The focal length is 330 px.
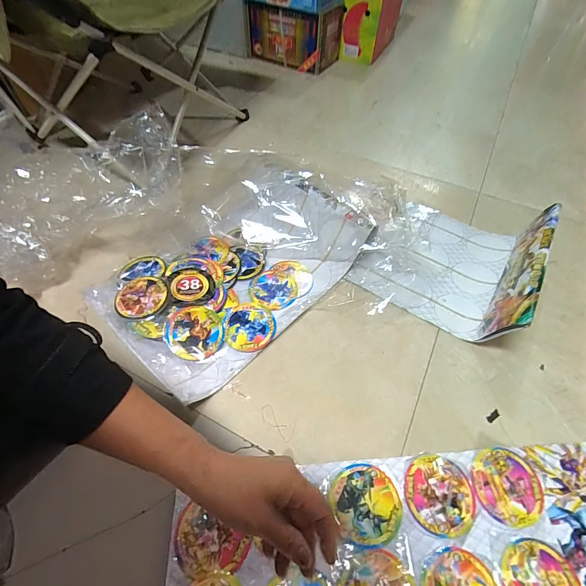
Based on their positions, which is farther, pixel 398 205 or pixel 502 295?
pixel 398 205

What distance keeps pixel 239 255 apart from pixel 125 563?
524mm

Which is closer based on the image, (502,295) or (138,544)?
(138,544)

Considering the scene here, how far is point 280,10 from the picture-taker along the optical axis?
1134mm

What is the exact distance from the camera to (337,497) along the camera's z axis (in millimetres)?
460

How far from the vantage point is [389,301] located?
65.3cm

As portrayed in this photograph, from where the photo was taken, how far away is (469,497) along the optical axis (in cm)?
46.4

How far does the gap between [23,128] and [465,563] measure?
134.1cm

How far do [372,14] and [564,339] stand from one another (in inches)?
52.28

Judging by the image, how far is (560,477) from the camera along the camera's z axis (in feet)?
1.58

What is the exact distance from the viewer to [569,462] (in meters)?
0.49

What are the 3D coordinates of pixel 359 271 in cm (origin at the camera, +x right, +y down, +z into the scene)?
(13.7, -4.5, 68.6)

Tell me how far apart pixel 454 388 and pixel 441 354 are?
0.06m

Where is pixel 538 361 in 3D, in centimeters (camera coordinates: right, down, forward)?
(44.6, 12.4, 60.3)

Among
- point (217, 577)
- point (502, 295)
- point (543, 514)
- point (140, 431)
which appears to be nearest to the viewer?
point (140, 431)

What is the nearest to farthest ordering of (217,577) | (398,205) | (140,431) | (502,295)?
(140,431)
(217,577)
(502,295)
(398,205)

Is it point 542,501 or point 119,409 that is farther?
point 542,501

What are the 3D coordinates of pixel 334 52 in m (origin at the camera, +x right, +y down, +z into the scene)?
(0.164, -0.955, 1.314)

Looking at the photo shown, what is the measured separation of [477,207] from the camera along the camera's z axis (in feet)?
2.76

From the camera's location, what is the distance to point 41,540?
42.9 cm

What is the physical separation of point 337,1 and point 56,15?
1.03 metres

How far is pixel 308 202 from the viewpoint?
0.71 m

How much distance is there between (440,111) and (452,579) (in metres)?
1.30
